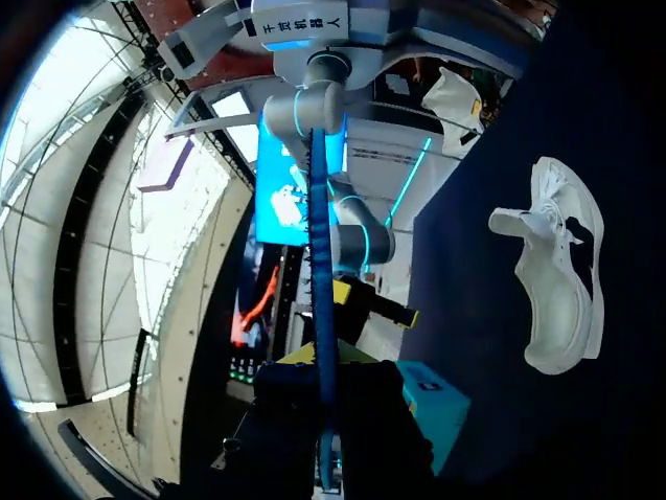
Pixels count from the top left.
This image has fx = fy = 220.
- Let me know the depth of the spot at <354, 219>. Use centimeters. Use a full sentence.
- The estimated depth of the spot at <354, 219> from the camera is 56.6 cm.
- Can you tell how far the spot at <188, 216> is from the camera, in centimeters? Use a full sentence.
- The camera is separated from the spot at <188, 216> by 448.3 cm.
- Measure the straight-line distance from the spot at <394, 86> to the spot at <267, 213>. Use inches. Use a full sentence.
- Between the spot at <394, 86> and the spot at <267, 213>, the distance is 63.8 in.
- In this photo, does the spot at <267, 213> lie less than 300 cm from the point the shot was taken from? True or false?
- True
